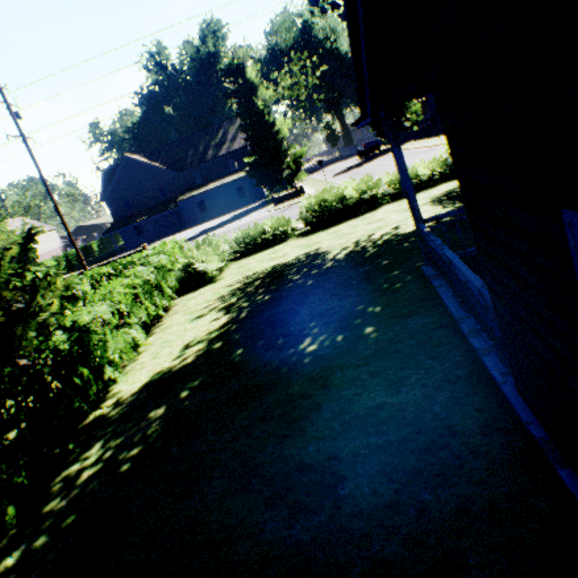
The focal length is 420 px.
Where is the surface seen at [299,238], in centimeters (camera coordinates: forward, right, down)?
(1855, 45, -226)

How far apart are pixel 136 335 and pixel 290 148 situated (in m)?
35.4

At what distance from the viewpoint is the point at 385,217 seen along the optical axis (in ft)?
53.6

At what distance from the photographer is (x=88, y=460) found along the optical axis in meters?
7.11

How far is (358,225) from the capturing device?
16.7 meters

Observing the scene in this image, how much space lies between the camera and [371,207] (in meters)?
19.3

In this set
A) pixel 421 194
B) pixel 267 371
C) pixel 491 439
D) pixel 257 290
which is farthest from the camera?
pixel 421 194

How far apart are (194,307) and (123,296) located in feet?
9.77

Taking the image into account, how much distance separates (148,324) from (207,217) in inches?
1541

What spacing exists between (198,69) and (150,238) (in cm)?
3052

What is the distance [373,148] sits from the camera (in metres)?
52.8

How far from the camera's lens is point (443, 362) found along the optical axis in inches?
243

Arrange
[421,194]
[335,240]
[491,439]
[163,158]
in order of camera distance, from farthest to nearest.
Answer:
[163,158], [421,194], [335,240], [491,439]

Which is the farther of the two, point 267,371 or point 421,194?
point 421,194

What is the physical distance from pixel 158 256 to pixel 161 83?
6186 centimetres

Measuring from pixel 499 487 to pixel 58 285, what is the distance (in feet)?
31.0

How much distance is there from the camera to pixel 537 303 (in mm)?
3136

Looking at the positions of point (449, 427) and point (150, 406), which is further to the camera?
point (150, 406)

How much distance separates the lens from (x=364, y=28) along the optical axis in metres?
3.10

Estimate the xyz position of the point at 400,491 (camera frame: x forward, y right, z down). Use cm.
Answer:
(442, 110, 199)

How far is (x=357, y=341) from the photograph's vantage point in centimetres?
767

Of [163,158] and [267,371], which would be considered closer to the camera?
[267,371]

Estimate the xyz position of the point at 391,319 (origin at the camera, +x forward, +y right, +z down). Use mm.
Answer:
(8022, 1899, 536)
